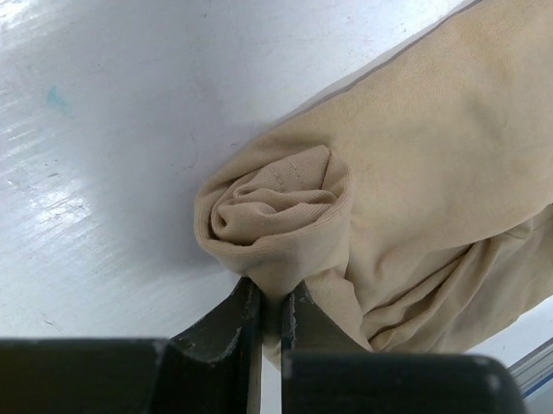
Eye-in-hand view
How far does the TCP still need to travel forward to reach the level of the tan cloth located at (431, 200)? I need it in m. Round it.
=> 0.04 metres along the approach axis.
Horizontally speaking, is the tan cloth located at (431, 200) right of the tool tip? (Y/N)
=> Y
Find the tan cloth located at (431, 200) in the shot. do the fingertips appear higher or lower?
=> The fingertips are lower in the shot.
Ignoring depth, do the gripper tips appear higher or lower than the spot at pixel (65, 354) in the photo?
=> The gripper tips are higher in the photo.
